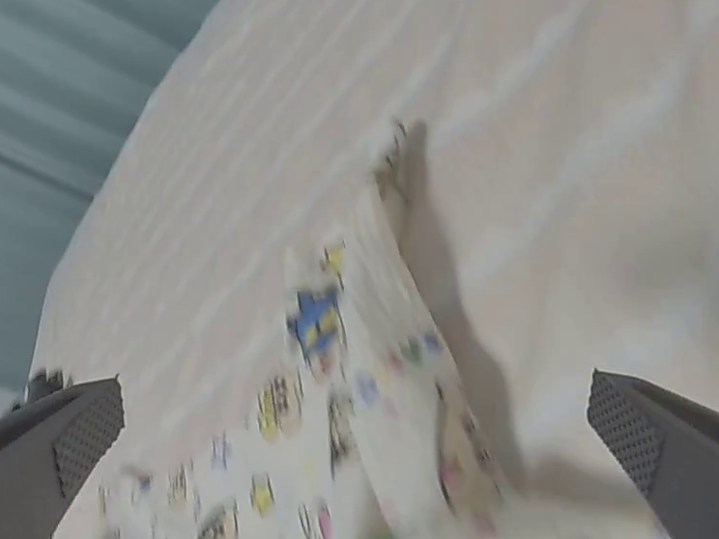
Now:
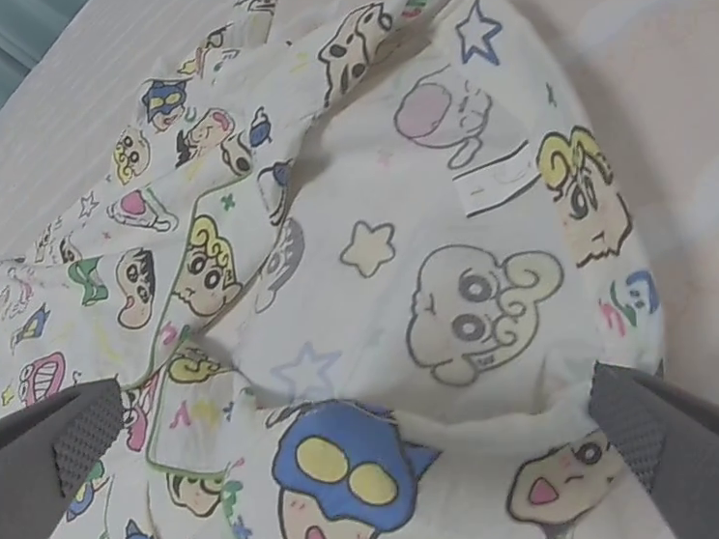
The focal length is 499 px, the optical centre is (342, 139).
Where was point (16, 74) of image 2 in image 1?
[80, 203]
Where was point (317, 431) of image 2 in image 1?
moved
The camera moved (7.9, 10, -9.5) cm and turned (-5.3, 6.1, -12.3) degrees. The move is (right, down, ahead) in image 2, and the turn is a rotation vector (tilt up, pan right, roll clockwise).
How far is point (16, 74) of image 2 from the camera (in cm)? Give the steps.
Match in image 1: (80, 203)
Lens distortion: too large to triangulate
Depth ≈ 165.7 cm
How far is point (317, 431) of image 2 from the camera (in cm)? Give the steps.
Match in image 1: it moved, so can't triangulate
Depth ≈ 11.1 cm
